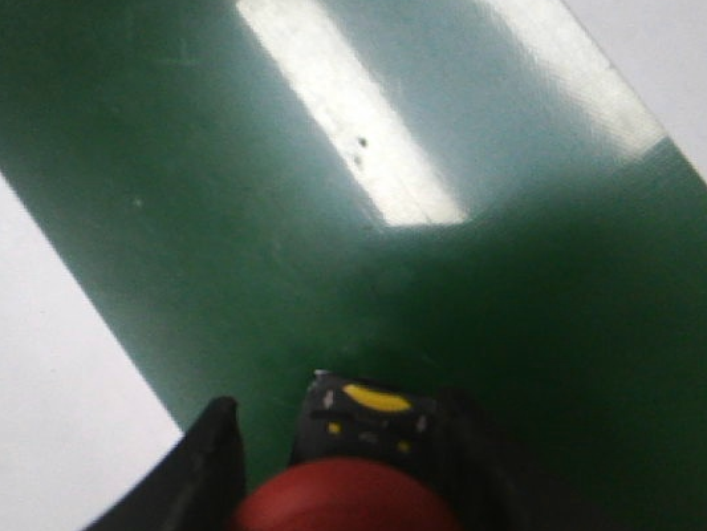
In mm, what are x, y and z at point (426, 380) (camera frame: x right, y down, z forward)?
(19, 30, 171)

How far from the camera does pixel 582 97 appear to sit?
0.533 feet

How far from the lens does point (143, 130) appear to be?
179 mm

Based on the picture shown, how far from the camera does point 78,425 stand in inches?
10.31

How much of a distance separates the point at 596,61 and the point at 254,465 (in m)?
0.136

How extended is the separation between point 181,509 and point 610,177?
5.06 inches

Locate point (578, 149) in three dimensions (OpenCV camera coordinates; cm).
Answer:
(5.5, -2.8, 16.3)

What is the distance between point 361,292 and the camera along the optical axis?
0.172 metres

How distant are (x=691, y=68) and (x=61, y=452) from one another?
0.275m

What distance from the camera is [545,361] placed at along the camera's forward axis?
16.6 centimetres

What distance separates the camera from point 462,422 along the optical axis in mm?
100

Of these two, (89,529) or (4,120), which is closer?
(89,529)

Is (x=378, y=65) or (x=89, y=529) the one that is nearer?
(x=89, y=529)

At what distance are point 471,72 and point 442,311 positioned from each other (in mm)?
61

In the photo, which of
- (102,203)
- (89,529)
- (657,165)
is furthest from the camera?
(102,203)

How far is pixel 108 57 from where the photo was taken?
0.595ft

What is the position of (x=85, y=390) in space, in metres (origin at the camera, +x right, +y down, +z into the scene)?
(-0.108, 0.051, 0.261)

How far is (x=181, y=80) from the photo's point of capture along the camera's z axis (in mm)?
177

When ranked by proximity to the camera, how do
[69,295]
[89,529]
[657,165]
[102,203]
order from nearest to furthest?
[89,529], [657,165], [102,203], [69,295]

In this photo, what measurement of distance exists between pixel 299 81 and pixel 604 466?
12.5 cm

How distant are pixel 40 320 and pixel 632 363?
0.220 metres

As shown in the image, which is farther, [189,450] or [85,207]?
[85,207]

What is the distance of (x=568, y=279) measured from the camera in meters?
0.165
